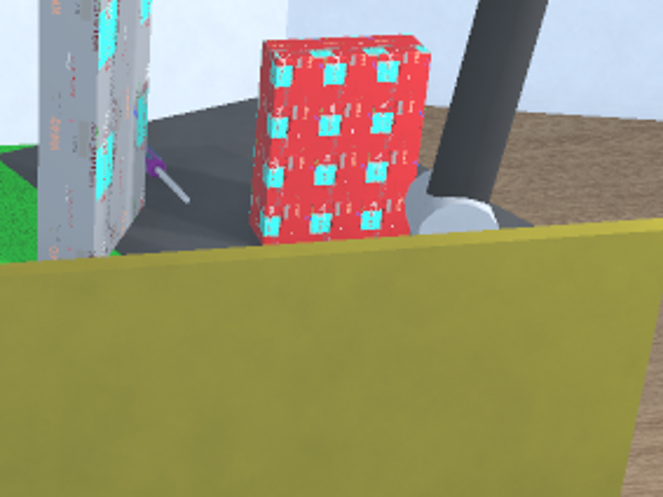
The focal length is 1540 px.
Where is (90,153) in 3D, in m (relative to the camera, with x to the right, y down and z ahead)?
(-0.229, -0.090, 1.460)

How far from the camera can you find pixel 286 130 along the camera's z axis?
1.560 metres

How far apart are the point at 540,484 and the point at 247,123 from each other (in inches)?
28.77

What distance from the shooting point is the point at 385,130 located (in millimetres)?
1595

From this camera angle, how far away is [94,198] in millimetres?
1480

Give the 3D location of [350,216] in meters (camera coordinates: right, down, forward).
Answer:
(0.019, -0.033, 1.630)

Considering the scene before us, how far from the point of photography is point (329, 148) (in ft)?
5.201

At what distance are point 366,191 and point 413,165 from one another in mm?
55

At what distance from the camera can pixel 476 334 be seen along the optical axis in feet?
4.052

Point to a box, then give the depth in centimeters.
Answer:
[338,137], 158.2 centimeters

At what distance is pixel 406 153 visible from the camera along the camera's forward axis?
1.616 m

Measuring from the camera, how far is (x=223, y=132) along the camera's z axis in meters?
1.878

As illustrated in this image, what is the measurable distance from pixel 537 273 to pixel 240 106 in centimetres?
80.2

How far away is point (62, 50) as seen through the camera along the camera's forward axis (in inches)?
55.82
